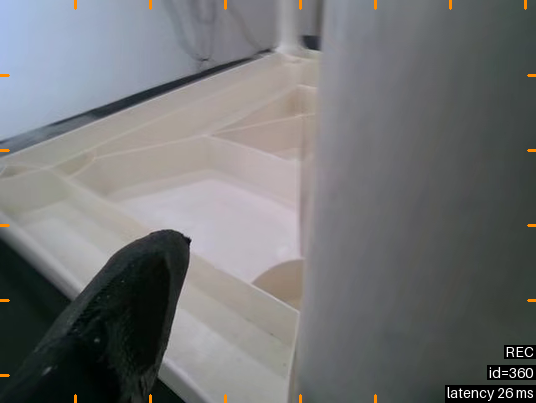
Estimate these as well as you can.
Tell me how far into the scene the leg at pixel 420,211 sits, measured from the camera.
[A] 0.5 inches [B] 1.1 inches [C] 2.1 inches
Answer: C
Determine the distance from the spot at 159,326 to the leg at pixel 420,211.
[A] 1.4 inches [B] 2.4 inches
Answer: B
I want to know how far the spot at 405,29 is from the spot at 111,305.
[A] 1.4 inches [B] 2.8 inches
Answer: B
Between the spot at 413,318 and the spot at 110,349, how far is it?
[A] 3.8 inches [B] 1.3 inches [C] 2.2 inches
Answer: C
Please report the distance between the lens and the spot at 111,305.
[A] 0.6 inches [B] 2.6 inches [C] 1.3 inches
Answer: B
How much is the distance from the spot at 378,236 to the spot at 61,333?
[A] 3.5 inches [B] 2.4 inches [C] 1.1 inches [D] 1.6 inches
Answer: B
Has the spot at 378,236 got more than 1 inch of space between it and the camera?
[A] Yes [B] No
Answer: A
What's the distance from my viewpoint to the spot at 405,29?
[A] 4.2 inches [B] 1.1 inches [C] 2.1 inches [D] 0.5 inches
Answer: C
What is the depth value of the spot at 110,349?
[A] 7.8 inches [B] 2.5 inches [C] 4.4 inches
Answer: B
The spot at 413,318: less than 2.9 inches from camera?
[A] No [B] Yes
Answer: B
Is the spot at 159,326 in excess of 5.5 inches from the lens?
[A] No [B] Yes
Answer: A
